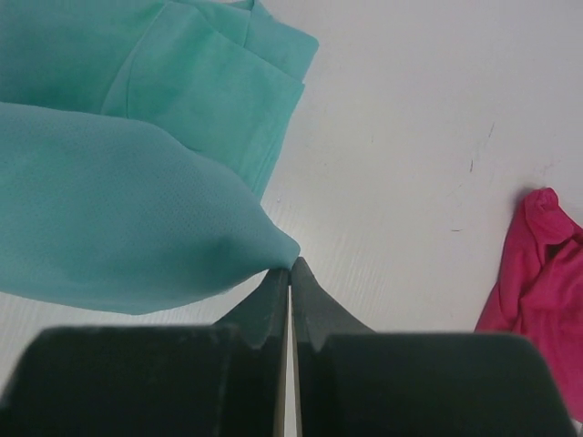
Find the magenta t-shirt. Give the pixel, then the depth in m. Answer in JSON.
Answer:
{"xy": [537, 273], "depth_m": 0.371}

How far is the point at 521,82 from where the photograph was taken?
0.377 m

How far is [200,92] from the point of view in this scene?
0.269 metres

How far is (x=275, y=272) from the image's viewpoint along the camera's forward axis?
121mm

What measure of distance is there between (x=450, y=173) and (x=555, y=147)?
0.482 feet

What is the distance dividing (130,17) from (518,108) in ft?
1.250

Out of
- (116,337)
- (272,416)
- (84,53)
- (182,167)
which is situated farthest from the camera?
(84,53)

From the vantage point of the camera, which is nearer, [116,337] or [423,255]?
[116,337]

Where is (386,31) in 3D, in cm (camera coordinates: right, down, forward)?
(8.6, -17.4, 32.6)

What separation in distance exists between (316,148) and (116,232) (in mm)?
212

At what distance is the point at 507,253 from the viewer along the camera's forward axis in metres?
0.380

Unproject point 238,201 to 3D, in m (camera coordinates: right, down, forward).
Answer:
(-0.023, -0.008, 0.147)

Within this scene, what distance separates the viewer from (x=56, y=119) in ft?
0.426

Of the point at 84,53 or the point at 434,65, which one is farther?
the point at 434,65

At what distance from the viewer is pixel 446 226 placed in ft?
1.194

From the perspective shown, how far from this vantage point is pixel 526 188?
389 mm

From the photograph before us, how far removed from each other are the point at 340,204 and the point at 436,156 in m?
0.113

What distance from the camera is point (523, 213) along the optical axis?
0.376 metres
